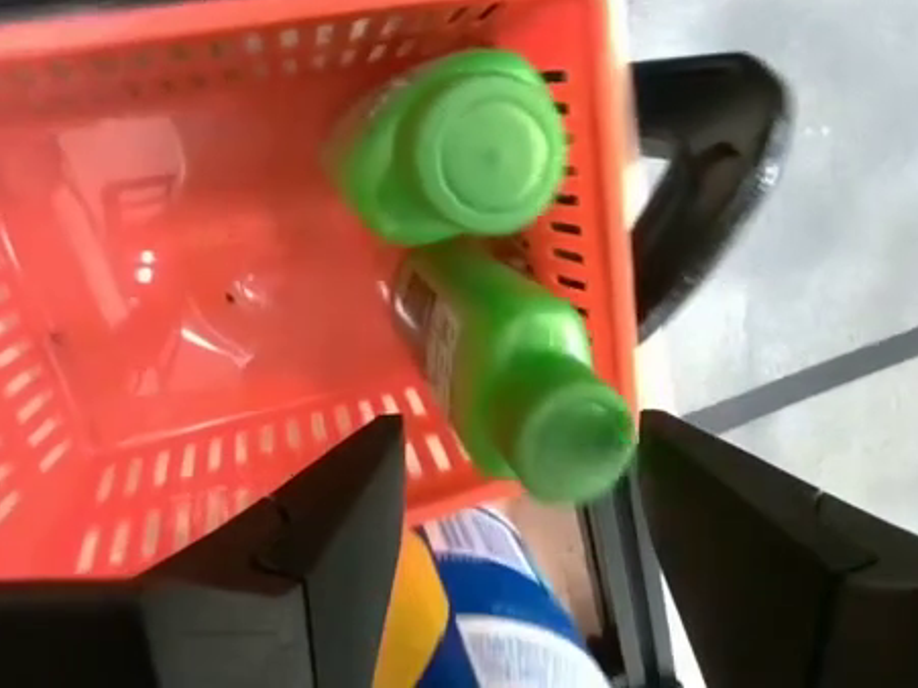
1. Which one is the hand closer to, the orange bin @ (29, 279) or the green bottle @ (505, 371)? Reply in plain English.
The green bottle is the nearer one.
